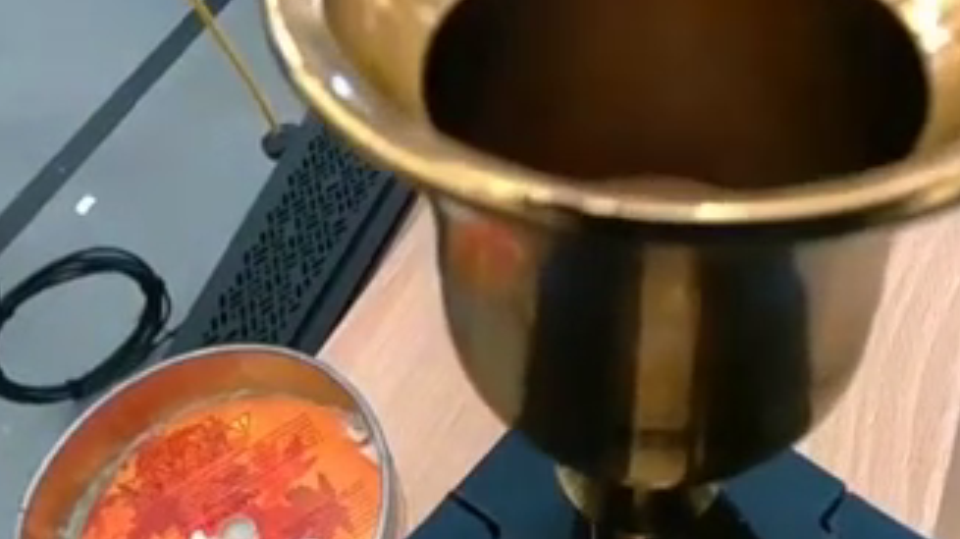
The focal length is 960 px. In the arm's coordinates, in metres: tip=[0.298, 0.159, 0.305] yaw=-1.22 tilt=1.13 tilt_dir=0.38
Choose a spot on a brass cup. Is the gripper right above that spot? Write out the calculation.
Brass cup: at (705, 83)
Going straight down, the gripper lands at: (608, 407)
Offset right in the image ≈ 0.008 m
Offset up in the image ≈ 0.005 m
Image right, in the arm's axes = (cos(yaw), sin(yaw)) = (cos(-1.22), sin(-1.22)) = (0.344, -0.939)
Image up, in the arm's axes = (-sin(yaw), cos(yaw)) = (0.939, 0.344)
Move = offset right · image right + offset up · image up = 0.008 · (0.344, -0.939) + 0.005 · (0.939, 0.344) = (0.007, -0.006) m
Target = tip + move = (0.298, 0.159) + (0.007, -0.006) = (0.305, 0.153) m
Length of the move = √(0.007² + (-0.006)²) = 0.009 m
Lined up (within 0.02 m)? 0.009 < 0.02, so yes
